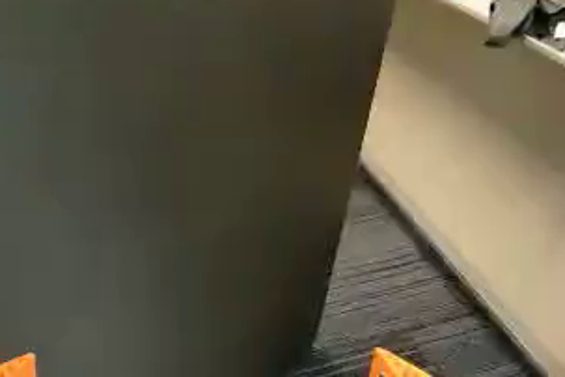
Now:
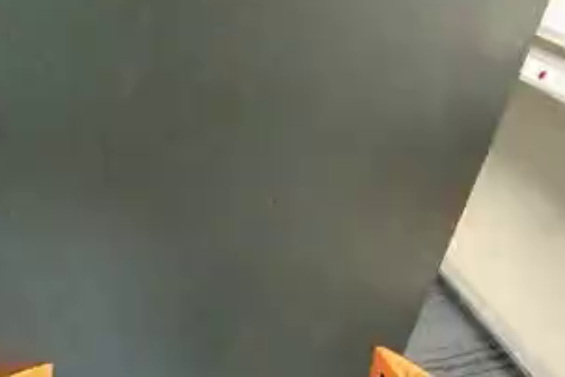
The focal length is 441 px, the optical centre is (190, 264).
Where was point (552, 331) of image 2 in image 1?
[472, 226]
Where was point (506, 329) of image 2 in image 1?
[437, 231]
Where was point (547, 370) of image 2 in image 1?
[469, 261]
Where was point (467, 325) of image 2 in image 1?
[406, 233]
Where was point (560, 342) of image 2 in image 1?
[478, 234]
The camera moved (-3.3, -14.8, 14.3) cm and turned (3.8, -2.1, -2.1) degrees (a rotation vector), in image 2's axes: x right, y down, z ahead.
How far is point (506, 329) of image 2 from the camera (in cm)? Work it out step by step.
Same point in image 1: (437, 231)
Lens distortion: small
With the camera's turn undone = (437, 231) rotated by (-3.8, 2.1, 2.1) degrees = (459, 269)
Disparity in y = 269 − 329 = -60 px
Pixels from centre = 269 − 264 = 5 px
Depth = (focal length × move down − pixels from centre × move ahead) / disparity = (441 × (-14.8) − 5 × 14.3) / (-60) = (-6526.8 − 71.5) / (-60) = -6598.3 / (-60) = 110.0 cm
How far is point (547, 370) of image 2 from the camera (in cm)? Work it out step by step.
Same point in image 1: (469, 261)
Lens distortion: small
With the camera's turn undone = (469, 261) rotated by (-3.8, 2.1, 2.1) degrees = (492, 301)
Disparity in y = 301 − 370 = -69 px
Pixels from centre = 301 − 264 = 37 px
Depth = (focal length × move down − pixels from centre × move ahead) / disparity = (441 × (-14.8) − 37 × 14.3) / (-69) = (-6526.8 − 529.1) / (-69) = -7055.9 / (-69) = 102.3 cm
